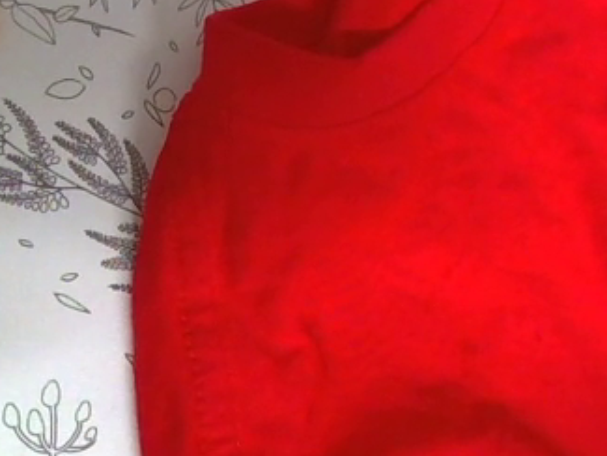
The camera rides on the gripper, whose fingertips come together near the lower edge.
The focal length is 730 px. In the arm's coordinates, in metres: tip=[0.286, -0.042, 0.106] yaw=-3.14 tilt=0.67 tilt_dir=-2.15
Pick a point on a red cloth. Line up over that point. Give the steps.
Red cloth: pixel (454, 294)
Where the gripper would land: (178, 359)
Offset right in the picture ~ 0.080 m
Offset up in the picture ~ 0.012 m
Picture right, in the arm's axes = (cos(yaw), sin(yaw)) = (cos(-3.14), sin(-3.14)) = (-1.000, -0.002)
Picture up, in the arm's axes = (-sin(yaw), cos(yaw)) = (0.002, -1.000)
Move = offset right * picture right + offset up * picture up = 0.080 * (-1.000, -0.002) + 0.012 * (0.002, -1.000) = (-0.080, -0.012) m
New position = tip + move = (0.286, -0.042) + (-0.080, -0.012) = (0.206, -0.054) m
Length of the move = sqrt((-0.080)**2 + (-0.012)**2) = 0.081 m
Lined up already (within 0.02 m)? 0.081 >= 0.02, so no
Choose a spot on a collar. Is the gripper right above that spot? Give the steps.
Collar: pixel (380, 49)
Where the gripper would land: (178, 359)
Offset right in the picture ~ 0.052 m
Offset up in the picture ~ 0.078 m
Picture right, in the arm's axes = (cos(yaw), sin(yaw)) = (cos(-3.14), sin(-3.14)) = (-1.000, -0.002)
Picture up, in the arm's axes = (-sin(yaw), cos(yaw)) = (0.002, -1.000)
Move = offset right * picture right + offset up * picture up = 0.052 * (-1.000, -0.002) + 0.078 * (0.002, -1.000) = (-0.052, -0.078) m
New position = tip + move = (0.286, -0.042) + (-0.052, -0.078) = (0.234, -0.120) m
Length of the move = sqrt((-0.052)**2 + (-0.078)**2) = 0.094 m
Lined up (within 0.02 m)? 0.094 >= 0.02, so no
